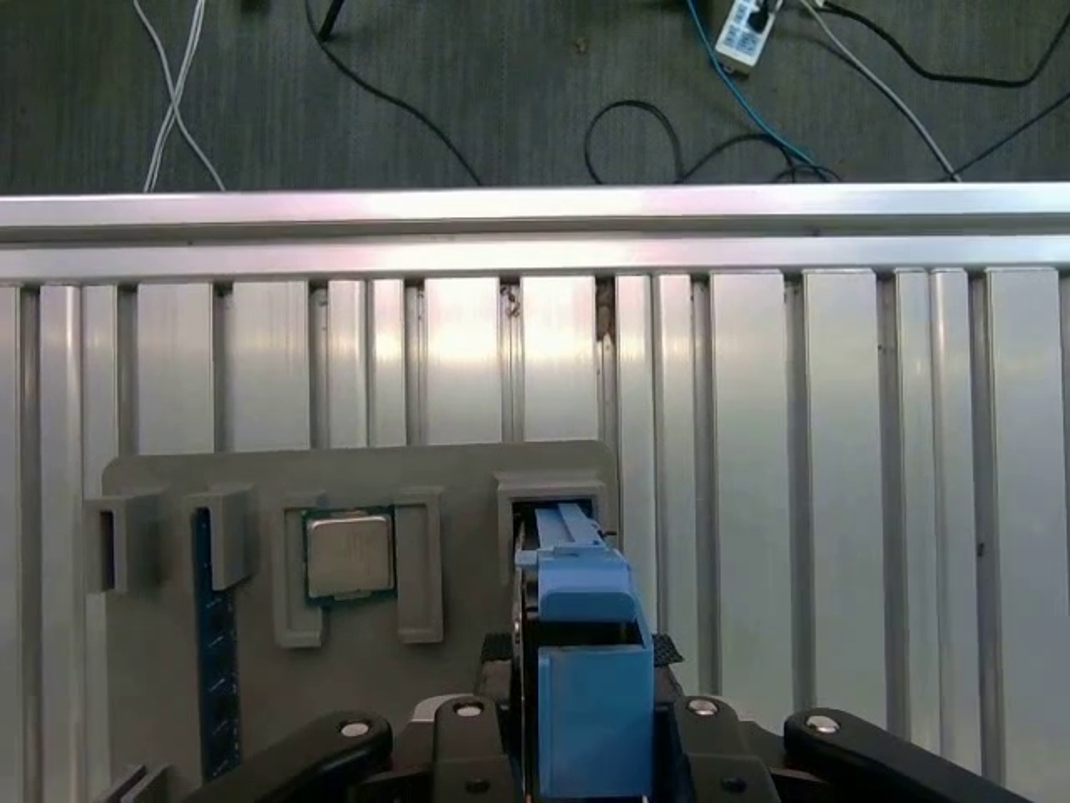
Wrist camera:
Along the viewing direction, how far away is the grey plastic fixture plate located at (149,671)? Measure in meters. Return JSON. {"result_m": 0.263}
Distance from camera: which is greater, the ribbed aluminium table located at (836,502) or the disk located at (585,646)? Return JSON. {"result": "ribbed aluminium table"}
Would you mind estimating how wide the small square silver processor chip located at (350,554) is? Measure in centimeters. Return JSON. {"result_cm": 3.2}
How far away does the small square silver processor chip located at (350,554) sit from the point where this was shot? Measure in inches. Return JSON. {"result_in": 10.1}
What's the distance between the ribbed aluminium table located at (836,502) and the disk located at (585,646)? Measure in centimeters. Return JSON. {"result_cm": 19.7}
